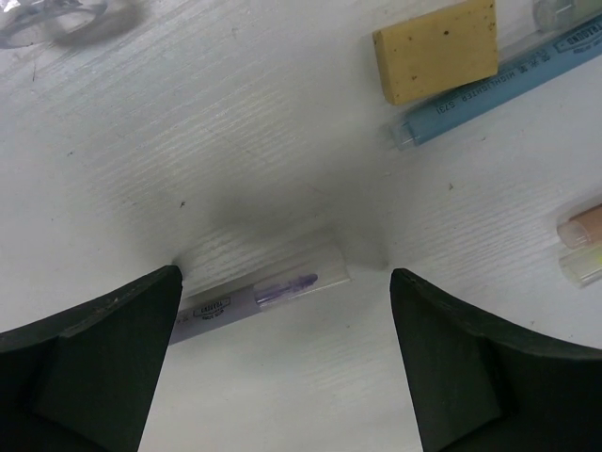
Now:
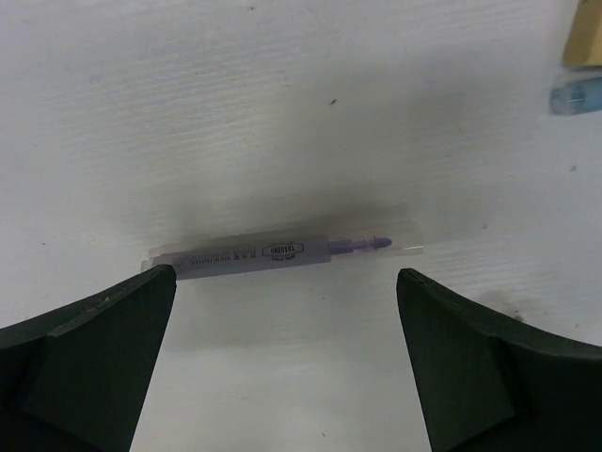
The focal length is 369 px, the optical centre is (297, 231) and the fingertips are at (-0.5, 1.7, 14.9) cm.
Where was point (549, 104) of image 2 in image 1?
[391, 140]
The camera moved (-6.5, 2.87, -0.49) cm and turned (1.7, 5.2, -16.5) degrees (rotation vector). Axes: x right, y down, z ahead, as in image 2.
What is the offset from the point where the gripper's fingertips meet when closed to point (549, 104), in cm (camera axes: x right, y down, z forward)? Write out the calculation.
Same point in image 1: (391, 140)
Lens distortion: small
Without the rotation = (391, 140) rotated by (-1.7, -5.2, 16.5) degrees = (376, 178)
Parallax in x = 376 − 549 = -173 px
Pixels from centre = 376 − 297 = 79 px
Depth = (focal length × move right − pixels from centre × move ahead) / parallax = (369 × (-6.5) − 79 × (-0.49)) / (-173) = (-2398.5 − (-38.71)) / (-173) = -2359.79 / (-173) = 13.6 cm
Right of the camera ≈ 9.4 cm
Down from the camera ≈ -4.8 cm
Offset = (right, down, depth) − fingertips = (9.4, -4.8, 13.6) − (-0.5, 1.7, 14.9) = (9.9, -6.5, -1.3) cm
Would closing now pinch that exact spot? no
